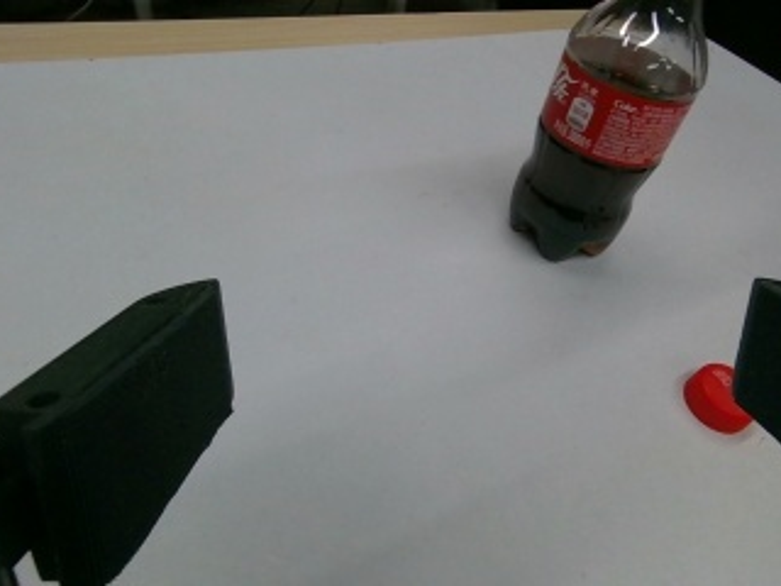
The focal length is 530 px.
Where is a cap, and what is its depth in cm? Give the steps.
Position in the image: (716, 399)
Opposite edges: (702, 368), (727, 434)
Size in pixels = sqrt((727 - 702)**2 + (434 - 368)**2) = 71 px
True size ~ 3.0 cm
Depth = focal length * true size / size in pixels = 530 * 3.0 / 71 = 22.4 cm
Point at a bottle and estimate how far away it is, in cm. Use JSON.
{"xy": [604, 135], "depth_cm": 23.1}
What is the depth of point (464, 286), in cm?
25.3
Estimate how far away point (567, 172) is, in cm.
24.9
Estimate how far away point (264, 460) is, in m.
0.180
